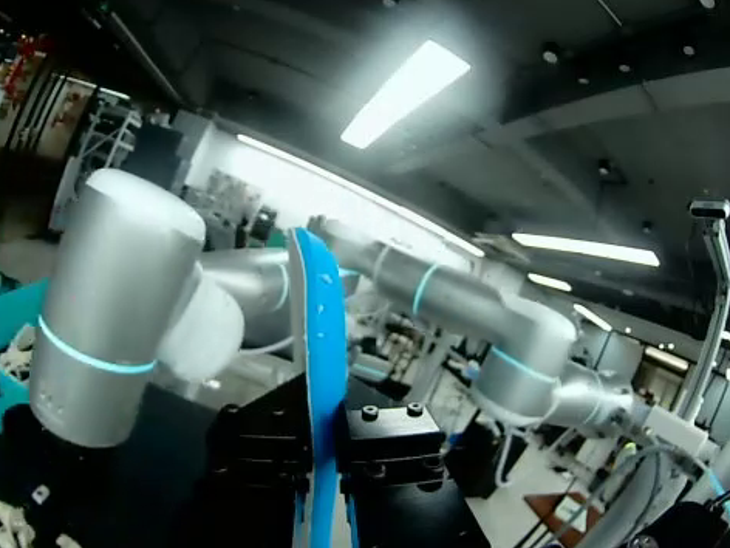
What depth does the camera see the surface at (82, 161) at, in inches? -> 105.6
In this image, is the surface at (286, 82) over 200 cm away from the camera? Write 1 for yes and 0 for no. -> 1
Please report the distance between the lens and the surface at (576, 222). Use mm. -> 3668
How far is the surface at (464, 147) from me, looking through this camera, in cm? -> 321.4
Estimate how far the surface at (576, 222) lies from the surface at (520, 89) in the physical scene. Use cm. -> 230.0
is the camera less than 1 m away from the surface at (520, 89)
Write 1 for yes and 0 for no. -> 0
